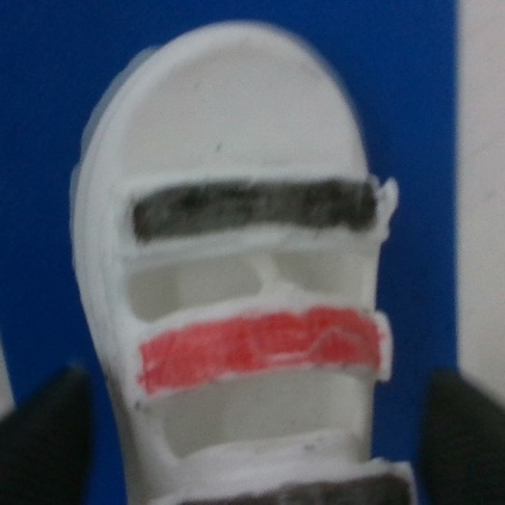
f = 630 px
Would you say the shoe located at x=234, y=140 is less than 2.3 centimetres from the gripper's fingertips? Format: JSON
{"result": false}
